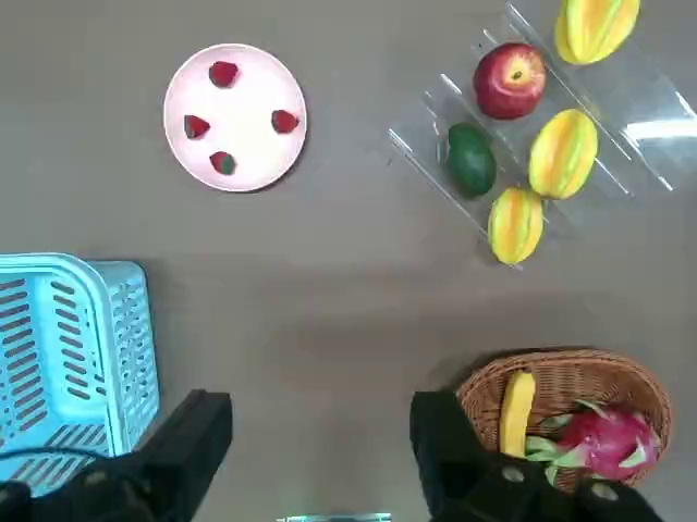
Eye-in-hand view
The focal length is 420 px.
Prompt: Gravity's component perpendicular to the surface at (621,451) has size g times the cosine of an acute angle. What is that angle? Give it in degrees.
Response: 20

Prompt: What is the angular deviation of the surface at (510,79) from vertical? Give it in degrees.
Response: 85

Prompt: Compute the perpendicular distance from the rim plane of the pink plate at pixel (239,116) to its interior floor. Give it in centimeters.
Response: 1.4

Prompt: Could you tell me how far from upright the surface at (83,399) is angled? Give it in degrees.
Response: 79

